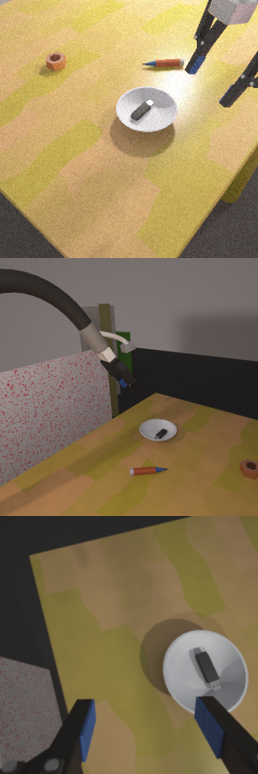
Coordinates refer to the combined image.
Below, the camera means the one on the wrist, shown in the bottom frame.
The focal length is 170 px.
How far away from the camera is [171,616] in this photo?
271mm

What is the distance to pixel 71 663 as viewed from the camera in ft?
0.807

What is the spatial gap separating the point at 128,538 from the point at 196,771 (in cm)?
36.8

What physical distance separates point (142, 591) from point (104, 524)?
1.482 metres

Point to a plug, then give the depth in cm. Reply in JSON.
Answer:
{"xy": [208, 670], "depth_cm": 23.8}

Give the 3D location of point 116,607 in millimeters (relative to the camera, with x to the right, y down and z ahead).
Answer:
(-20, -59, 271)

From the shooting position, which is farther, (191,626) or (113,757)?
(191,626)

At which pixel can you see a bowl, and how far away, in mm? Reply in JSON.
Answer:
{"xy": [191, 675], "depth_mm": 246}

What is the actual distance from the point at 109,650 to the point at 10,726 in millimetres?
582

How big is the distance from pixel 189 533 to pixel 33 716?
862 mm

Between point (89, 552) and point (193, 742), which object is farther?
point (89, 552)

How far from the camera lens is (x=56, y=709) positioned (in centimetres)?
103.7

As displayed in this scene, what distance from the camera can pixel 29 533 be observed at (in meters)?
1.373

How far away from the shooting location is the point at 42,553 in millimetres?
288

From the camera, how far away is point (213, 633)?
24.0cm

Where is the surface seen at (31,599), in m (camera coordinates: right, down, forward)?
(-0.697, -0.326, 1.237)

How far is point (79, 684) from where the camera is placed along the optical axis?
24.0cm

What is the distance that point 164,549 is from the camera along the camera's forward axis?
30.2 centimetres
